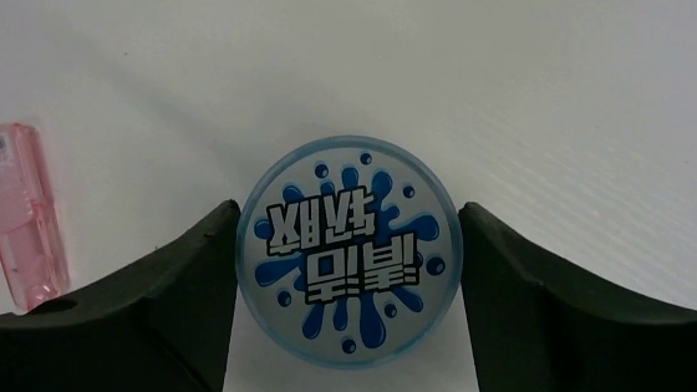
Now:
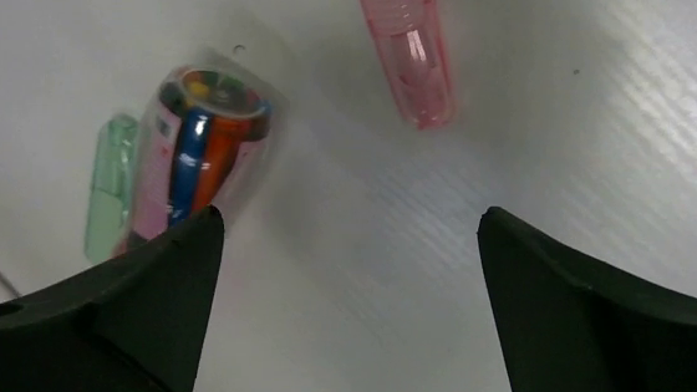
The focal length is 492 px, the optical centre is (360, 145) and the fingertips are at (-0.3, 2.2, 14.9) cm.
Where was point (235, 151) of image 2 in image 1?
out of view
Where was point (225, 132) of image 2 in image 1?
out of view
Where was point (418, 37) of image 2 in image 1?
[28, 232]
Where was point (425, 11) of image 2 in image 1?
[33, 211]
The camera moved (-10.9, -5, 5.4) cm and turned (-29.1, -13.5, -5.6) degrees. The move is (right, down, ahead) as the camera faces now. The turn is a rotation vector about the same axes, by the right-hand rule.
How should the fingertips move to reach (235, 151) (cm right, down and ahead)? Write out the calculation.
In image 1: out of view, so can't triangulate
Estimated depth ≈ 17.8 cm
Right of the camera = (x - centre x) · depth / focal length = (235 - 360) · 17.8 / 492 = -4.5 cm
Down from the camera = (y - centre y) · depth / focal length = (151 - 145) · 17.8 / 492 = 0.2 cm
From the fingertips = (right, down, depth) - fingertips = (-4.5, 0.2, 17.8) - (-0.3, 2.2, 14.9) = (-4.2, -2.0, 2.9) cm
If I closed now, would that point be between the fingertips? no
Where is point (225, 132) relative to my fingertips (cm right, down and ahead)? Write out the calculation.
In image 1: out of view, so can't triangulate
Estimated depth ≈ 17.5 cm
Right of the camera = (x - centre x) · depth / focal length = (225 - 360) · 17.5 / 492 = -4.8 cm
Down from the camera = (y - centre y) · depth / focal length = (132 - 145) · 17.5 / 492 = -0.5 cm
From the fingertips = (right, down, depth) - fingertips = (-4.8, -0.5, 17.5) - (-0.3, 2.2, 14.9) = (-4.5, -2.7, 2.6) cm
If I closed now, would that point be between the fingertips? no
